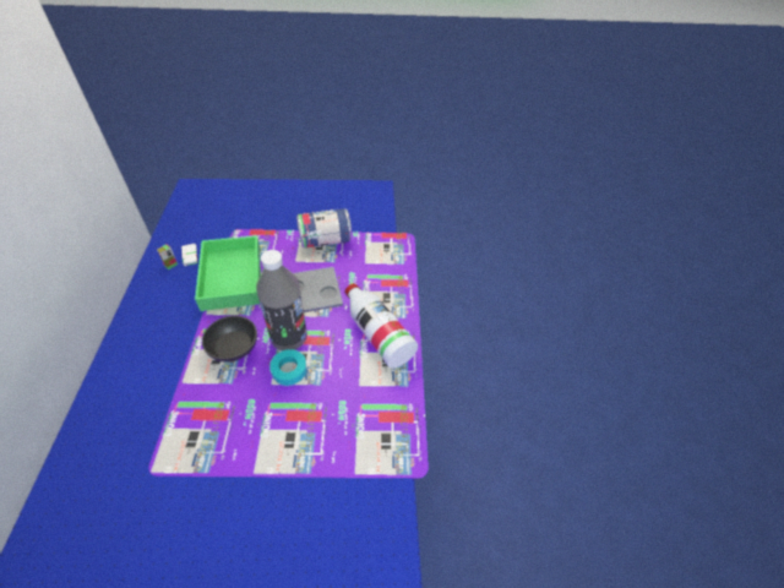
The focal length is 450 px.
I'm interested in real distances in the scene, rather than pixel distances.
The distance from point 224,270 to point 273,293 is 0.291 m.
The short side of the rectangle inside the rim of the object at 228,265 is 0.107 m.
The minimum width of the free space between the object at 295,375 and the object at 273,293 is 0.010 m.
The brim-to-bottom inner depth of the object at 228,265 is 0.032 m.
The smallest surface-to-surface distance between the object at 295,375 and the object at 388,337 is 0.113 m.
